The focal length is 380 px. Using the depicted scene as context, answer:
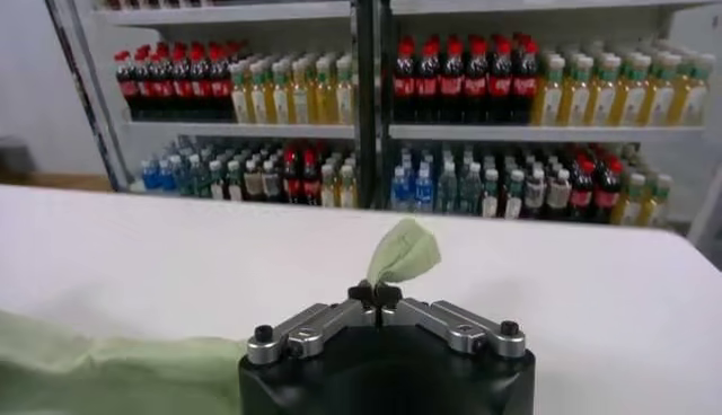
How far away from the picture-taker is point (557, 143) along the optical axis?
1.346m

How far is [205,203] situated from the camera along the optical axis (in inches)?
22.86

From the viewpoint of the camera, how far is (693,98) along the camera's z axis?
103.3 centimetres

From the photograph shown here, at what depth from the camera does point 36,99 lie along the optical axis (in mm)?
2133

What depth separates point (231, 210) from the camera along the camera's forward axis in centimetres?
55.9

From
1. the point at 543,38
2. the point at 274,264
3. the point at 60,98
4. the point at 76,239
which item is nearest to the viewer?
the point at 274,264

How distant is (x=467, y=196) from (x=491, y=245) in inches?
32.60

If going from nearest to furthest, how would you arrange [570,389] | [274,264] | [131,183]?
[570,389] < [274,264] < [131,183]

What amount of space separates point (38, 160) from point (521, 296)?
298.8cm

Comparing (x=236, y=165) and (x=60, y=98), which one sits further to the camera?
(x=60, y=98)

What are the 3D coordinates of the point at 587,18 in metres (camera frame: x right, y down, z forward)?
(0.762, -0.663, 1.272)

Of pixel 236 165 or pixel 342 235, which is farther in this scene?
pixel 236 165

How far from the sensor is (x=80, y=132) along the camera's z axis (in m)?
2.186

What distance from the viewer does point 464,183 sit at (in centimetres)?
123.4

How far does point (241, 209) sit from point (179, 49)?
1076 mm

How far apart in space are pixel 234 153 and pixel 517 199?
108.0 cm

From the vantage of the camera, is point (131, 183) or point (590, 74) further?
point (131, 183)

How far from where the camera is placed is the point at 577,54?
1.088m

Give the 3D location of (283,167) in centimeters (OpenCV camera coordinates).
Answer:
(-29.8, -16.2, 137.0)

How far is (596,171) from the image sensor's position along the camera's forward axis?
1180 millimetres

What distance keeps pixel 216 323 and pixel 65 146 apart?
2.581 metres

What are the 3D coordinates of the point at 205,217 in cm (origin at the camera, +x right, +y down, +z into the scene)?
(-23.1, 0.8, 54.1)

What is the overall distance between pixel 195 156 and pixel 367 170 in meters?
0.677
